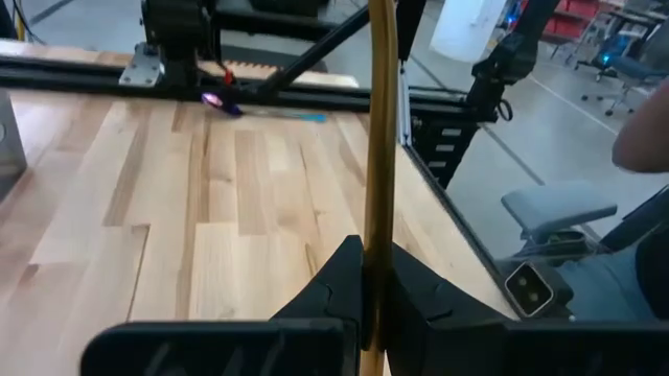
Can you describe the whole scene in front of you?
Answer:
A long gold-coloured object stands upright between my black gripper fingers, above a light wooden tabletop. A shiny purple-and-blue object lies near the far edge, by a black metal frame and some robot hardware. Beyond the table are a grey floor, office chairs and red shelving or bins, with part of a person at the right.
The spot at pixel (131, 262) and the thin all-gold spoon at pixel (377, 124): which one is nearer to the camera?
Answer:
thin all-gold spoon at pixel (377, 124)
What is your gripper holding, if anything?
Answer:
A long, thin gold-coloured metallic object
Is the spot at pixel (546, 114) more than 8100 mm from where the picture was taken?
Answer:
No
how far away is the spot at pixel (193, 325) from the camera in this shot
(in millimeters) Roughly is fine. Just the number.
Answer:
35
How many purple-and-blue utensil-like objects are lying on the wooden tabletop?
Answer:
One
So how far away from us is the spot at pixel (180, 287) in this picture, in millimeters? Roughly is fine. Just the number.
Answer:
298
